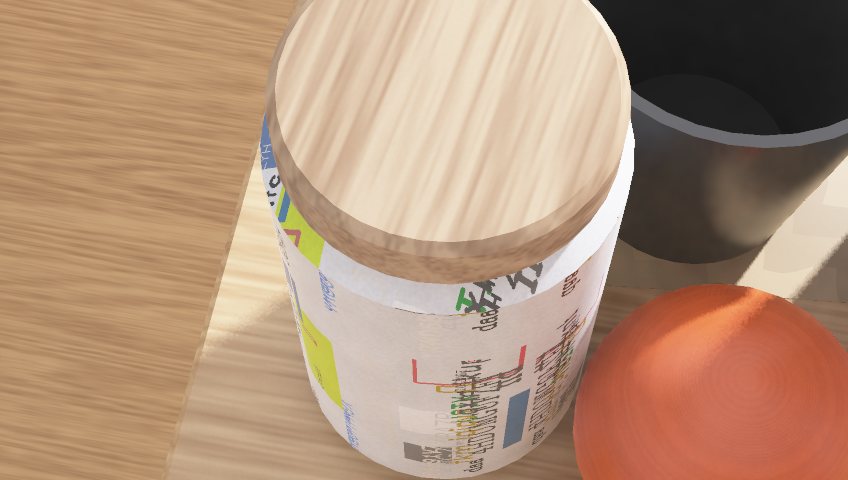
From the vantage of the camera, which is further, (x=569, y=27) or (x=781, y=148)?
(x=781, y=148)

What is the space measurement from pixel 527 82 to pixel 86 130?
1159 mm

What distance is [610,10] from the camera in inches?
14.40

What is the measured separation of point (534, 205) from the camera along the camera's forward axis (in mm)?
243

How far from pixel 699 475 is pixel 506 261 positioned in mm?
79

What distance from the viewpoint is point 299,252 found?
0.263 metres

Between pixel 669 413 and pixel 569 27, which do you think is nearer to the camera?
pixel 569 27

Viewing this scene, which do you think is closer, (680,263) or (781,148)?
(781,148)

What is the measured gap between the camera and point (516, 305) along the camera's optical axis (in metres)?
0.258

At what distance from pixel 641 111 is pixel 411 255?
83 mm

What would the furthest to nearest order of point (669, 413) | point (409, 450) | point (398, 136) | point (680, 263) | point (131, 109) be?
point (131, 109) → point (680, 263) → point (409, 450) → point (669, 413) → point (398, 136)

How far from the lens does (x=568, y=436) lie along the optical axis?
36.1 cm

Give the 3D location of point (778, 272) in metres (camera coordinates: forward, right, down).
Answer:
(0.380, 0.094, 0.009)

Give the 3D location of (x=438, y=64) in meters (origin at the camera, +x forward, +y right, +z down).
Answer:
(0.256, 0.003, -0.031)

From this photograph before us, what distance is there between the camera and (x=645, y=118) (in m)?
0.304

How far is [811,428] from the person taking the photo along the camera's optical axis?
0.970ft

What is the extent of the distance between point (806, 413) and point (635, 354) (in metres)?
0.038

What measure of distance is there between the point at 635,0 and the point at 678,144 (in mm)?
76

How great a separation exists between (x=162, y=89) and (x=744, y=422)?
3.759 ft

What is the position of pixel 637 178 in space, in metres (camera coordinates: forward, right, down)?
(0.337, 0.050, -0.015)

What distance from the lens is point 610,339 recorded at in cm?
32.2

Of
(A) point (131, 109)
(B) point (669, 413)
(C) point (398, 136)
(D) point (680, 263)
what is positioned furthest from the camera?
(A) point (131, 109)

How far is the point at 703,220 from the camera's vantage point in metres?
0.346
